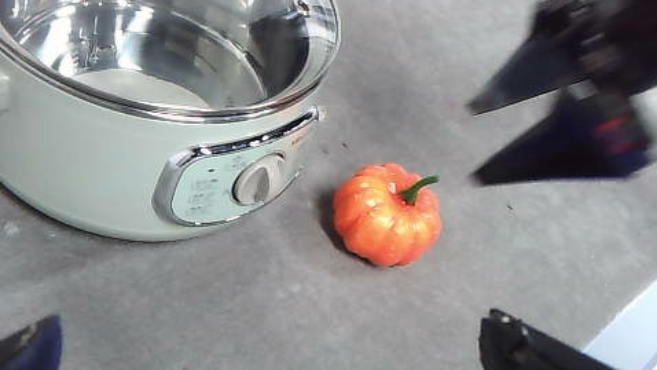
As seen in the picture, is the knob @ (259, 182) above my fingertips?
Yes.
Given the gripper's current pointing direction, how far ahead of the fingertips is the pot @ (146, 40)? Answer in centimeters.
Around 39.8 cm forward.
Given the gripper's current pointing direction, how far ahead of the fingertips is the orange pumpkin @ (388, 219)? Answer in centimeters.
Around 31.5 cm forward.
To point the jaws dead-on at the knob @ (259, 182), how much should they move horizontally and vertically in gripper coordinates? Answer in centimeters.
It's 1.0 cm left and 5.6 cm down in the gripper's frame.
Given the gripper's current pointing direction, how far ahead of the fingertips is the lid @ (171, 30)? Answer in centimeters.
Around 39.2 cm forward.
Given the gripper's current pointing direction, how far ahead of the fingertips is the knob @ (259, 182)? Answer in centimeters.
Around 27.4 cm forward.
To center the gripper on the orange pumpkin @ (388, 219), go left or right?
From what I can see, right.
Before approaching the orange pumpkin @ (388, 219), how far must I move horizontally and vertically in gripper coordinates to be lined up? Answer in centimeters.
It's 8.5 cm right and 9.9 cm down.
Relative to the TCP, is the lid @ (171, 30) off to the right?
No
